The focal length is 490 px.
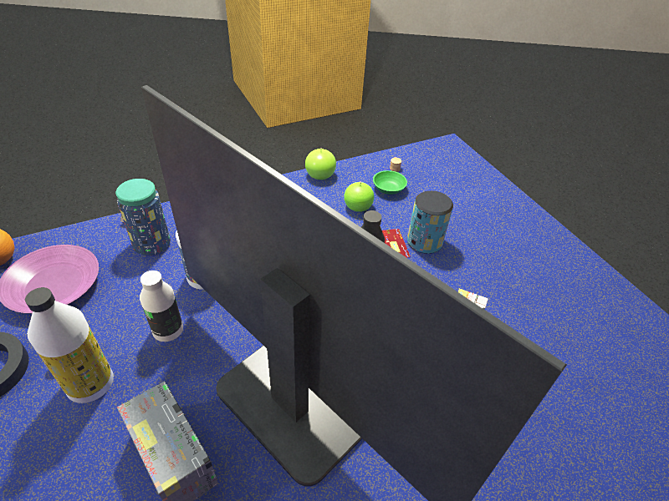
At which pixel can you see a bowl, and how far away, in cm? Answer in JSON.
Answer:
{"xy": [390, 182], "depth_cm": 114.6}

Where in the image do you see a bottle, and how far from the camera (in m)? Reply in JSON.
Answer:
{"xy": [68, 347], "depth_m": 0.639}

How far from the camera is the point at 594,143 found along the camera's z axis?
8.271 feet

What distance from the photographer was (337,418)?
71.7 cm

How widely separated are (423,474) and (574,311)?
1.647ft

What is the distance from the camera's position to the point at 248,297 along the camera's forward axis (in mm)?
673

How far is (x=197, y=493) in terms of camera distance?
2.071ft

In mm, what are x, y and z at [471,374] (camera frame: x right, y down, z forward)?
(113, 102, 401)

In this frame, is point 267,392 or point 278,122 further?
point 278,122

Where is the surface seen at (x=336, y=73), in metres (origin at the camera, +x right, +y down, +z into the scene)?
(0.011, -0.893, 2.451)

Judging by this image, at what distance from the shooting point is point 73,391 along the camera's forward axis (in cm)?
70.2

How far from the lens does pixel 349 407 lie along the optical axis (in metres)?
0.61

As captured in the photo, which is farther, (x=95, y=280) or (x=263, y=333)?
(x=95, y=280)

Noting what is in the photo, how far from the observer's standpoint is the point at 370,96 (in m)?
2.78

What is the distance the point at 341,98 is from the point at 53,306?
2168 millimetres

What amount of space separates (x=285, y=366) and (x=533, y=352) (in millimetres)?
361

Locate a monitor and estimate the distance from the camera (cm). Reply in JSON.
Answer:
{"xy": [342, 326], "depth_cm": 52.0}

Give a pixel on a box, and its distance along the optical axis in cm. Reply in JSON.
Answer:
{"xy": [168, 445], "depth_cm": 60.8}

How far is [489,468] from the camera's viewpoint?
45.1 centimetres

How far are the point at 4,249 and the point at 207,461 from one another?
592 millimetres

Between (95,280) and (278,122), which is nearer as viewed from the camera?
(95,280)
